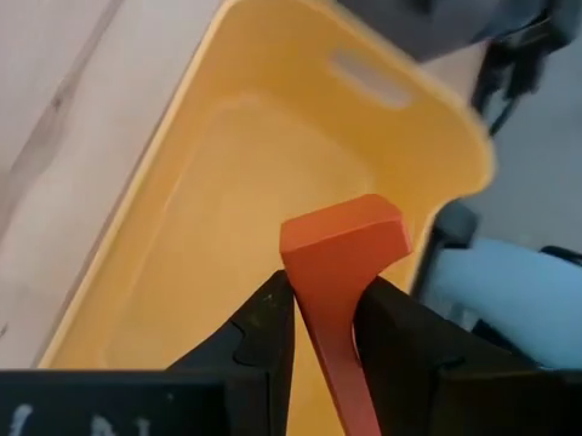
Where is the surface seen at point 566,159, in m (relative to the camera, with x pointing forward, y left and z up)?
(1.693, -1.178, 0.251)

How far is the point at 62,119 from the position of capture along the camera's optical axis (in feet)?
0.61

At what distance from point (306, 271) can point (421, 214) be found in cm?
15.1

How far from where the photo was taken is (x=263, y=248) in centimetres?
22.3

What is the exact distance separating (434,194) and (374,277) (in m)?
0.14

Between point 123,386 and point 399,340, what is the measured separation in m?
0.05

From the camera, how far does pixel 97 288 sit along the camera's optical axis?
0.18 m

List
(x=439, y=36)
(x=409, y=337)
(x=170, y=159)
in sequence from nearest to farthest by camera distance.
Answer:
(x=409, y=337) < (x=170, y=159) < (x=439, y=36)

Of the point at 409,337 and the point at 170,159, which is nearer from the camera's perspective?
the point at 409,337

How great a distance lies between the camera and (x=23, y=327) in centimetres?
17.5

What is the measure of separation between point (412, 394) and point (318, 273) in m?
0.03

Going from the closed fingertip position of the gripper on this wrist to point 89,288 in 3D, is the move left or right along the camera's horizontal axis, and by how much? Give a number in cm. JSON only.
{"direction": "left", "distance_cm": 9.7}

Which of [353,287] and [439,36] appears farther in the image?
[439,36]

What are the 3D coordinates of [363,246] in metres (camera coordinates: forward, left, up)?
(0.087, -0.016, -0.006)

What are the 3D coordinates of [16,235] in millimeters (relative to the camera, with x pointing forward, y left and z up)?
(176, 126, -8)

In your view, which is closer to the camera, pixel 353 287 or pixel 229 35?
pixel 353 287

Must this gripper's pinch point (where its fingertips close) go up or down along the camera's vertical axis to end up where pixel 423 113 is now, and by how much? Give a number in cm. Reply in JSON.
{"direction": "up", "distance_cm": 7.3}

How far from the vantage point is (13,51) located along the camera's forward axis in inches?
7.04

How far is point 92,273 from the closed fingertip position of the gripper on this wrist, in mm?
118

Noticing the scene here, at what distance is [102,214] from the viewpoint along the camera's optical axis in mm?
191

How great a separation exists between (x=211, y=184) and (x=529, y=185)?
5.577ft

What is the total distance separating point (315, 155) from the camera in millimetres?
241

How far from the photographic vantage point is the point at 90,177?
190mm

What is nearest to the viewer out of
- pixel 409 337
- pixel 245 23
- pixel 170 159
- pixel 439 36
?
pixel 409 337

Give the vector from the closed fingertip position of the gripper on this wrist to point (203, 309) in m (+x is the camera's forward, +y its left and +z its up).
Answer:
(0.092, 0.053, -0.027)

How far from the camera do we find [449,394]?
0.05 meters

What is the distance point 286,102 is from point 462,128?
0.318ft
